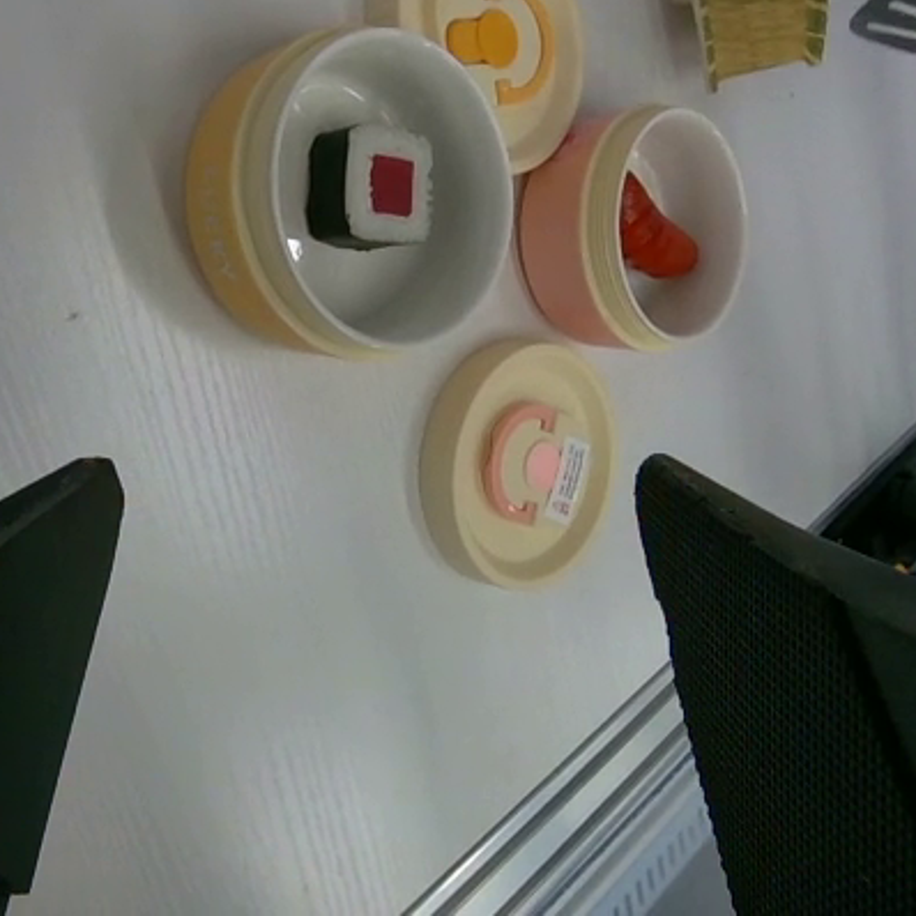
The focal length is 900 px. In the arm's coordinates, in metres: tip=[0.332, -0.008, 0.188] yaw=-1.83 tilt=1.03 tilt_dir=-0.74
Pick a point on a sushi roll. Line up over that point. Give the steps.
Sushi roll: pixel (369, 196)
Going straight down, the gripper lands at: (43, 422)
Error right in the image ≈ 0.103 m
Error up in the image ≈ 0.077 m
Image right, in the arm's axes = (cos(yaw), sin(yaw)) = (cos(-1.83), sin(-1.83)) = (-0.256, -0.967)
Image up, in the arm's axes = (-sin(yaw), cos(yaw)) = (0.967, -0.256)
Move = error right · image right + error up · image up = 0.103 · (-0.256, -0.967) + 0.077 · (0.967, -0.256) = (0.048, -0.119) m
New position = tip + move = (0.332, -0.008) + (0.048, -0.119) = (0.380, -0.127) m
Length of the move = √(0.048² + (-0.119)²) = 0.128 m
Lined up before moving (within 0.02 m)? 0.128 ≥ 0.02, so no
